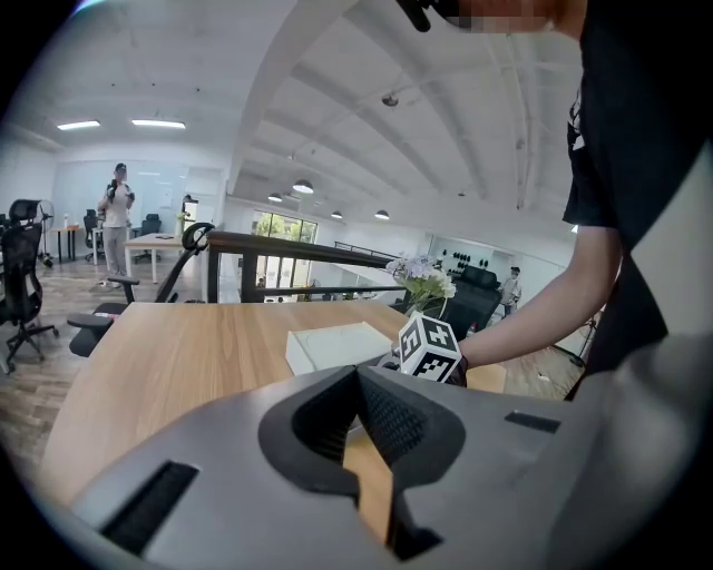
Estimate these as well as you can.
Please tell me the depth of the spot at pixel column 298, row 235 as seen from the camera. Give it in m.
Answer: 6.20 m
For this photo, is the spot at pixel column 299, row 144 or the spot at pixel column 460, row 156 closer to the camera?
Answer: The spot at pixel column 460, row 156
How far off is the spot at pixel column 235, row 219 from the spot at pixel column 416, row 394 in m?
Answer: 7.21 m
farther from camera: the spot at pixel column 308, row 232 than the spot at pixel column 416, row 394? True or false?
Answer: True
